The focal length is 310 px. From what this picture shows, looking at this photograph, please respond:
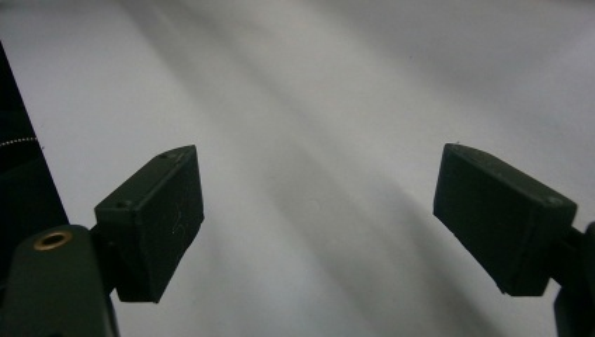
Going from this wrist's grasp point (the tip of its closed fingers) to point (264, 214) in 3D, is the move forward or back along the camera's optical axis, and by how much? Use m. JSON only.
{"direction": "forward", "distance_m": 0.023}

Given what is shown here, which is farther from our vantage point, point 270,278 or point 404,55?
point 404,55

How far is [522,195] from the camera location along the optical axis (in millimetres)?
65

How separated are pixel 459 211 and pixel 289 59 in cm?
12.4

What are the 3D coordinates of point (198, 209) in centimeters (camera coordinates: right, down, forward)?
(-3.1, 1.3, 9.8)

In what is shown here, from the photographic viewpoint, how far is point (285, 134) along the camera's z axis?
15.1 cm

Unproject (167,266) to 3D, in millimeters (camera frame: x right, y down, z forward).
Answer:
(-33, 25, 77)

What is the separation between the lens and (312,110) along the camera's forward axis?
153 millimetres

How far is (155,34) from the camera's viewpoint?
0.216m

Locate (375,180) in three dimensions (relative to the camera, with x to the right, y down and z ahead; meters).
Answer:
(0.033, 0.005, 0.129)

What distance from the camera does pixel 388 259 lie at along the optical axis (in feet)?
0.376

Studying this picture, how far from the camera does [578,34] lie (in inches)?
5.26

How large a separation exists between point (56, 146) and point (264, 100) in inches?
5.44

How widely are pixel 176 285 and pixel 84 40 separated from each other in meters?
0.217

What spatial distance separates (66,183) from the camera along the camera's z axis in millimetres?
175

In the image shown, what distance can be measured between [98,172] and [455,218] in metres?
0.180

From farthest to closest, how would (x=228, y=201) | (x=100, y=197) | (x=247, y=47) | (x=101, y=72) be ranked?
(x=101, y=72) → (x=247, y=47) → (x=100, y=197) → (x=228, y=201)

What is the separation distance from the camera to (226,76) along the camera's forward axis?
17.9 centimetres

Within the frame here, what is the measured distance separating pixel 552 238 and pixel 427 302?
0.053m

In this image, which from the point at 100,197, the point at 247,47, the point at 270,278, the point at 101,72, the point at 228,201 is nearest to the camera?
the point at 270,278

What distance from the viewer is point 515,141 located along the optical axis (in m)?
0.121

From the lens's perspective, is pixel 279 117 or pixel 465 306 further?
pixel 279 117

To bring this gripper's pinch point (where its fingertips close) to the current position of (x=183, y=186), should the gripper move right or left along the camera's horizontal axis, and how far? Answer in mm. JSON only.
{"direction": "left", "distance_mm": 41}

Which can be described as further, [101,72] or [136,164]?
[101,72]

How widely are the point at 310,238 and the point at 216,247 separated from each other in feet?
0.140

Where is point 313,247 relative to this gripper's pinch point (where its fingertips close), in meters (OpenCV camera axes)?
(-0.002, 0.024, 0.011)

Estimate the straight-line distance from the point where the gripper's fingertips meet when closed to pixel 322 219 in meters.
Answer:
0.020
